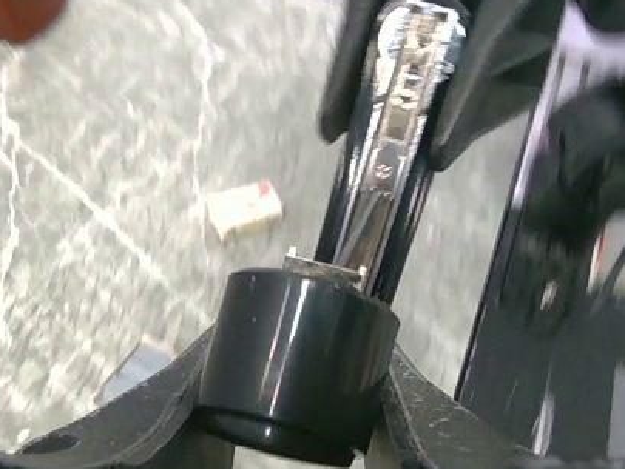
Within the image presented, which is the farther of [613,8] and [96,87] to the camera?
[96,87]

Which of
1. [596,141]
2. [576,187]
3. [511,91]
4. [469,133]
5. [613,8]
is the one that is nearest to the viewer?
[469,133]

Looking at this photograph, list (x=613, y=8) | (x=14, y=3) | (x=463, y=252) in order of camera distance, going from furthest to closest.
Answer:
(x=14, y=3), (x=463, y=252), (x=613, y=8)

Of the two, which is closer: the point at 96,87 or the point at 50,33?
the point at 96,87

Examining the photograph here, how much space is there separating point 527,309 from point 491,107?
0.30 meters

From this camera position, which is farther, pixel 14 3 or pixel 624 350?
pixel 14 3

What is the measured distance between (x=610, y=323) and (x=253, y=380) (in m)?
0.48

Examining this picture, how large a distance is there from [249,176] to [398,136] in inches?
14.11

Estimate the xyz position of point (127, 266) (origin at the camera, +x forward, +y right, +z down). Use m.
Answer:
(0.467, -0.142, 0.025)

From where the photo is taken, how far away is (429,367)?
1.479 ft

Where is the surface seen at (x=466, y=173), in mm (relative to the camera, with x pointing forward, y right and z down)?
(583, 149, -58)

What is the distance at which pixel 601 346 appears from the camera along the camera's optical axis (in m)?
0.48

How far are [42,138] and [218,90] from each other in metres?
0.17

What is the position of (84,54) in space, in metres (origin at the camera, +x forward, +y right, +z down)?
(0.603, -0.223, -0.175)

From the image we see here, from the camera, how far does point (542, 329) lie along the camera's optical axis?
479mm

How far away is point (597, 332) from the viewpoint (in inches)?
19.16

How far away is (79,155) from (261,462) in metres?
0.31

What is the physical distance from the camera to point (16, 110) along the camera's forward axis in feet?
1.79

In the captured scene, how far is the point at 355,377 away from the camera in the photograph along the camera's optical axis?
3.75 inches

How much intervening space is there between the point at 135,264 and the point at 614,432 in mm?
384

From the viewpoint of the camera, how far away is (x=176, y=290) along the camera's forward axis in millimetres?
460

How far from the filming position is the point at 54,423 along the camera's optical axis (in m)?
0.39

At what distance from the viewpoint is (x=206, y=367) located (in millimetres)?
102
